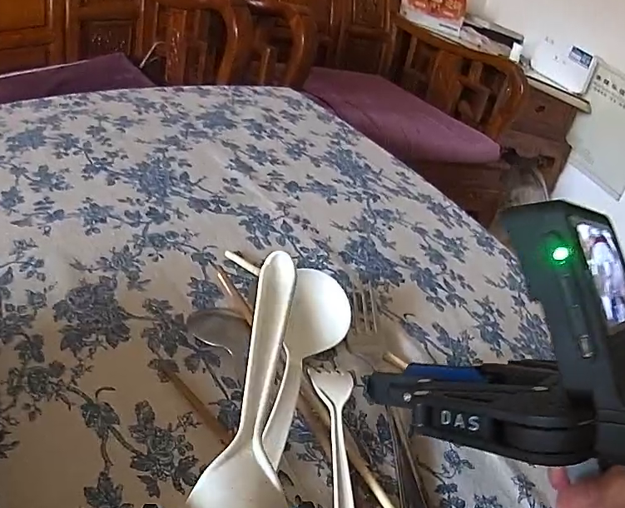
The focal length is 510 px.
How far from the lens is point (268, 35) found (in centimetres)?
97.5

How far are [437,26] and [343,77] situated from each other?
1.885 feet

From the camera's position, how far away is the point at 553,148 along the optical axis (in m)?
1.677

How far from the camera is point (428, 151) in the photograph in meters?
1.116

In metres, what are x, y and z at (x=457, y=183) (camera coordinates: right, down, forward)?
(0.356, -0.185, 1.230)

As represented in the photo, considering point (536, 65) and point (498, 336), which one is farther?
point (536, 65)

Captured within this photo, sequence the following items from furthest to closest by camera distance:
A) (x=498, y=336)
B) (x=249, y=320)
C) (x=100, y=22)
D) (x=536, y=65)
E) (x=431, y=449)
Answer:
(x=536, y=65) → (x=100, y=22) → (x=498, y=336) → (x=249, y=320) → (x=431, y=449)

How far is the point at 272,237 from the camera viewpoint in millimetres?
425

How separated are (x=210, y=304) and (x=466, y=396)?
0.192m

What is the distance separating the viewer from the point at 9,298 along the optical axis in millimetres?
295

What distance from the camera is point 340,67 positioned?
5.165 feet

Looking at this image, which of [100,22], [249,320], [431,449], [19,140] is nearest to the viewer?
[431,449]

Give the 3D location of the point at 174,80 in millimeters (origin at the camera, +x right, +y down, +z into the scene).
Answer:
(-281, -393, 1054)

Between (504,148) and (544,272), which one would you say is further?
(504,148)

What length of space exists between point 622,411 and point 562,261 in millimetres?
61

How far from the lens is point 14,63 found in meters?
1.055

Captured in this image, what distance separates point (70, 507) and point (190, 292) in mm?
174

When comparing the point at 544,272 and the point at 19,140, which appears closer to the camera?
the point at 544,272

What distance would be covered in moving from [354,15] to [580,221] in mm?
1526

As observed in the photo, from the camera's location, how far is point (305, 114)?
72.7 cm

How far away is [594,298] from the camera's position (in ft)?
0.578

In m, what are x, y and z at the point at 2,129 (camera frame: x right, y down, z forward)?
(-0.344, -0.167, 0.509)

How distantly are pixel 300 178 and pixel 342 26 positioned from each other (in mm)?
1184
